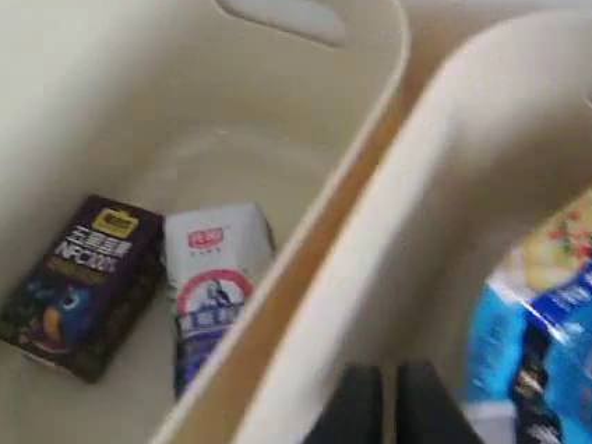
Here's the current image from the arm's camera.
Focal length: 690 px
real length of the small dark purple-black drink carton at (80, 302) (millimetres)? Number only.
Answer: 88
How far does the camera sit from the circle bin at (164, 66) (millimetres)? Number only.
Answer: 359
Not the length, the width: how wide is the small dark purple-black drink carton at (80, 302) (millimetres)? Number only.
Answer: 55
